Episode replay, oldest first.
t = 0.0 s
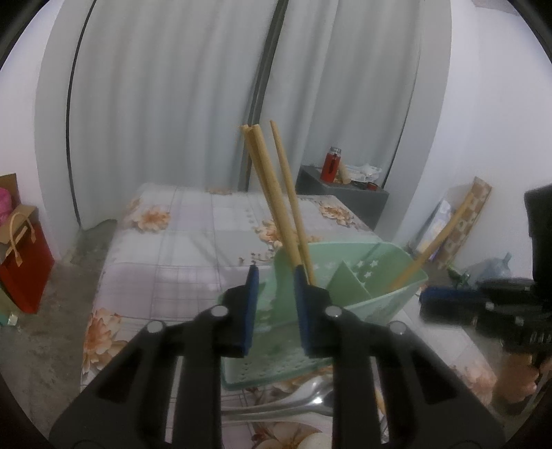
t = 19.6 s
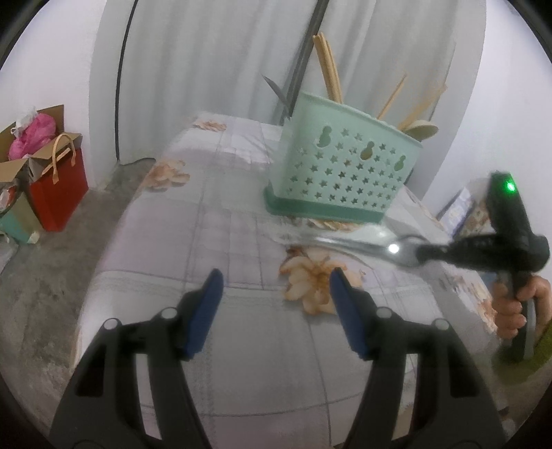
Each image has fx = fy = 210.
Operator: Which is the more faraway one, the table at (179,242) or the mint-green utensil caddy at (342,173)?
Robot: The mint-green utensil caddy.
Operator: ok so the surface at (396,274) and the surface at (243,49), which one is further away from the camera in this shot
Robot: The surface at (243,49).
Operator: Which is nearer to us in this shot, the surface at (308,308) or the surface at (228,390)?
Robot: The surface at (228,390).
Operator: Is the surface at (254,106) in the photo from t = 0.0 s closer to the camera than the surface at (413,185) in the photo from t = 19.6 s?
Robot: Yes.
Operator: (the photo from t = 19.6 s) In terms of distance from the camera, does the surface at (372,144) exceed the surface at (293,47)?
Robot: No.
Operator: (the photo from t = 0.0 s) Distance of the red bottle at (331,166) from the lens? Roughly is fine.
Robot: 42 inches.
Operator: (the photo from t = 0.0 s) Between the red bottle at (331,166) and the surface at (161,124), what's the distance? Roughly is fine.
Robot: 34 inches.
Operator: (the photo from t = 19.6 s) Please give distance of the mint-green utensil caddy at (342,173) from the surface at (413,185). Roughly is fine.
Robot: 58 inches.
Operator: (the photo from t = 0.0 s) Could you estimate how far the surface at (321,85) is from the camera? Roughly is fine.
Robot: 40 inches.
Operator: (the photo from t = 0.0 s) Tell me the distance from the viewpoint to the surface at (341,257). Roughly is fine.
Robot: 8 inches.
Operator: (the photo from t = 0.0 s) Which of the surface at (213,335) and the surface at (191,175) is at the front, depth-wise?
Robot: The surface at (213,335).
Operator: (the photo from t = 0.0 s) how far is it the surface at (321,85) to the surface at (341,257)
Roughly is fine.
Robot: 46 inches.
